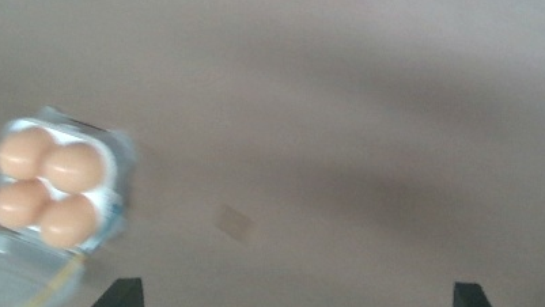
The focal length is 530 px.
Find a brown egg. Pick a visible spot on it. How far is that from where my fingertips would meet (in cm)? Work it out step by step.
Where the fingertips would meet: pixel (303, 294), depth ≈ 16.4 cm
Brown egg: pixel (18, 155), depth ≈ 40.6 cm
Forward = object depth − fingertip depth = 40.6 − 16.4 = 24.2 cm
Right of the fingertips ≈ -23.8 cm
Down from the fingertips ≈ -1.9 cm
Straight-line distance = √(forward² + right² + down²) = √(24.2² + (-23.8)² + (-1.9)²) = 34.0 cm
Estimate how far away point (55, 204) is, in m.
0.416
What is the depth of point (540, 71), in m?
0.366
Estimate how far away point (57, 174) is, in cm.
40.2
